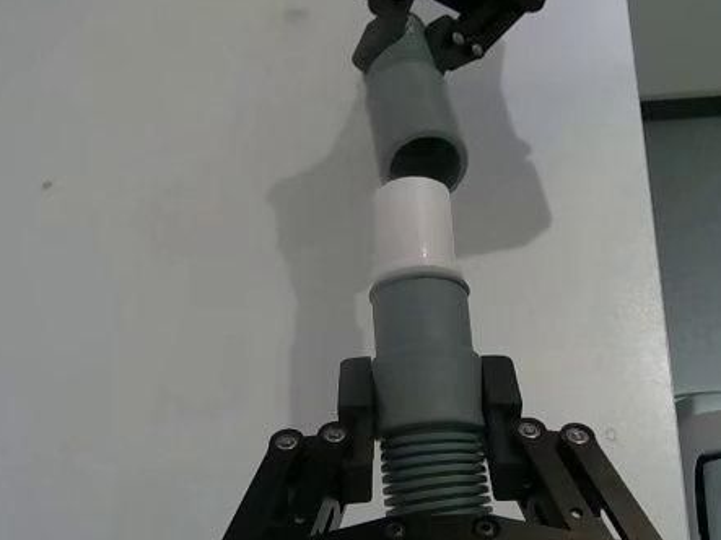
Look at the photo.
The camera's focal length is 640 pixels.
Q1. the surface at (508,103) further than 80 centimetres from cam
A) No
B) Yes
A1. A

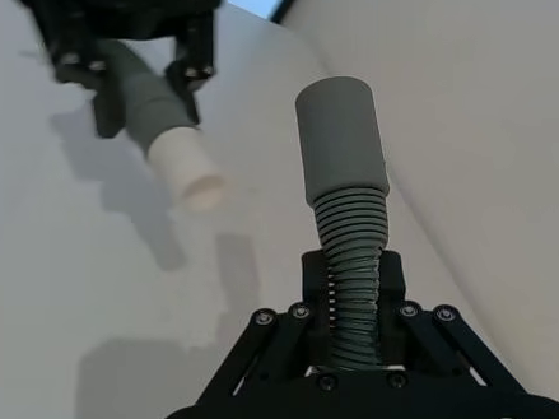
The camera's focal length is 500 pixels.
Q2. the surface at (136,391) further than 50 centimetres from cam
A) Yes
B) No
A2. B

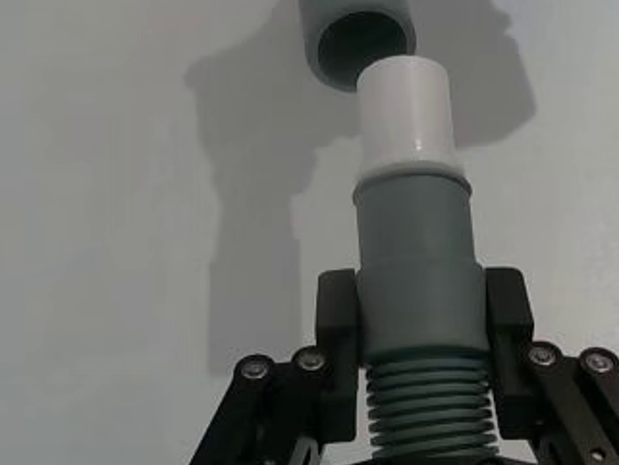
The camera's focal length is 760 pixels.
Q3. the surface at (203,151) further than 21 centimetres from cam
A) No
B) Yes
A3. B

